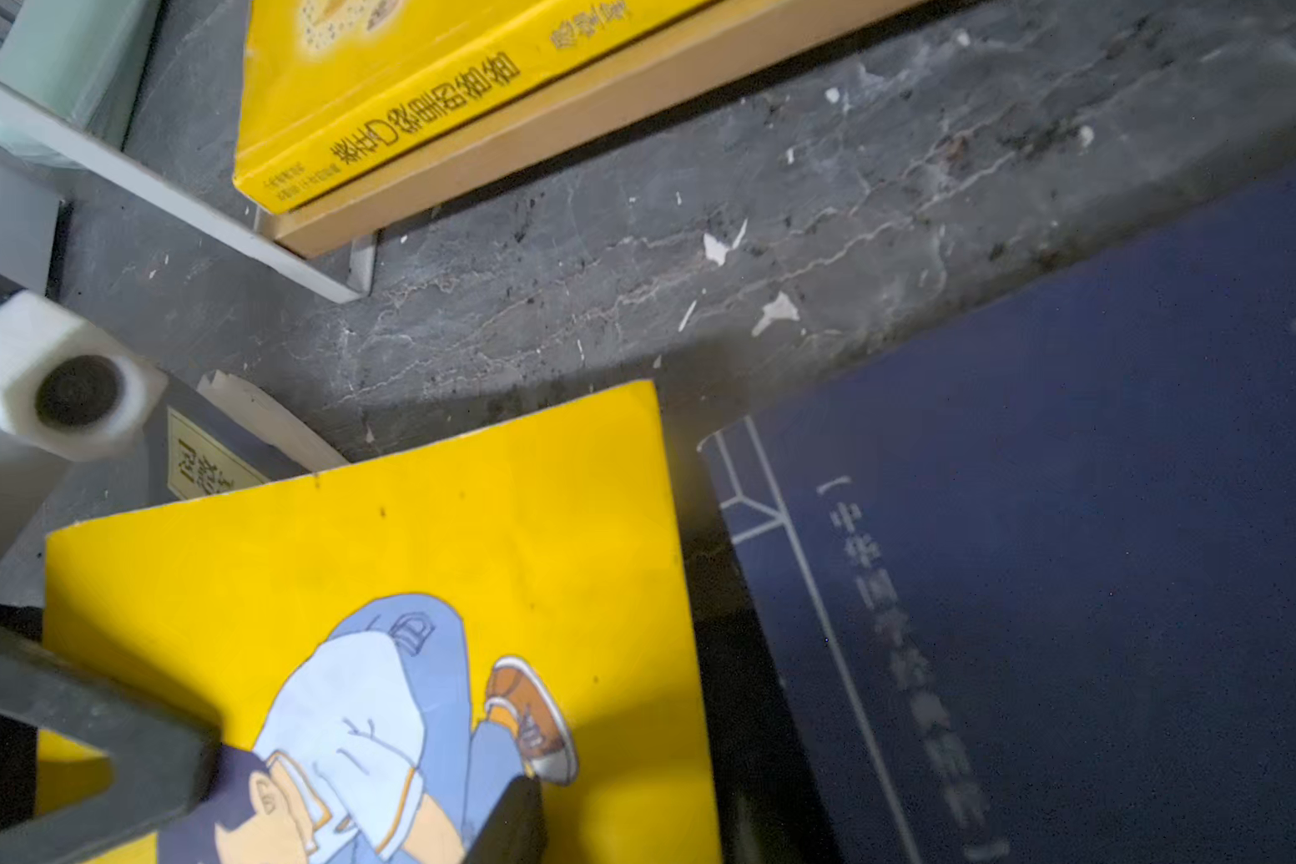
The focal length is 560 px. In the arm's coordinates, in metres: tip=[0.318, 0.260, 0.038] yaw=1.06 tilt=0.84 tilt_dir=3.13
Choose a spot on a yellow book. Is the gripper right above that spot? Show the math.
Yellow book: at (421, 622)
Where the gripper would land: (626, 803)
Offset right in the picture ≈ -0.037 m
Offset up in the picture ≈ 0.029 m
Picture right, in the arm's axes = (cos(yaw), sin(yaw)) = (cos(1.06), sin(1.06)) = (0.489, 0.872)
Picture up, in the arm's axes = (-sin(yaw), cos(yaw)) = (-0.872, 0.489)
Move = offset right × picture right + offset up × picture up = -0.037 × (0.489, 0.872) + 0.029 × (-0.872, 0.489) = (-0.043, -0.018) m
Target = tip + move = (0.318, 0.260) + (-0.043, -0.018) = (0.275, 0.242) m
Length of the move = √((-0.043)² + (-0.018)²) = 0.047 m
Lined up (within 0.02 m)? 0.047 ≥ 0.02, so no
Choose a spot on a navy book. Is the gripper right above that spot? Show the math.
Navy book: at (1100, 538)
Where the gripper would land: (626, 803)
Offset right in the picture ≈ 0.070 m
Offset up in the picture ≈ 0.037 m
Picture right, in the arm's axes = (cos(yaw), sin(yaw)) = (cos(1.06), sin(1.06)) = (0.489, 0.872)
Picture up, in the arm's axes = (-sin(yaw), cos(yaw)) = (-0.872, 0.489)
Move = offset right × picture right + offset up × picture up = 0.070 × (0.489, 0.872) + 0.037 × (-0.872, 0.489) = (0.002, 0.079) m
Target = tip + move = (0.318, 0.260) + (0.002, 0.079) = (0.320, 0.339) m
Length of the move = √(0.002² + 0.079²) = 0.079 m
Lined up (within 0.02 m)? 0.079 ≥ 0.02, so no
